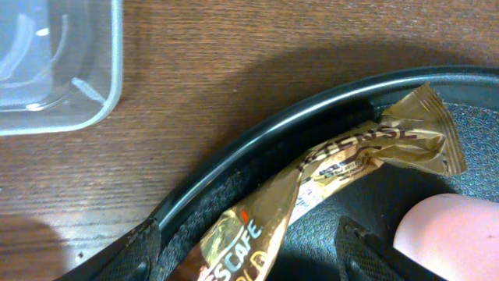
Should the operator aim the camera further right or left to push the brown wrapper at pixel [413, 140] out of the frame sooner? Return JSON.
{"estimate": "left"}
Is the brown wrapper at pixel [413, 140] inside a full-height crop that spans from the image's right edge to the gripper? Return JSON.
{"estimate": "yes"}
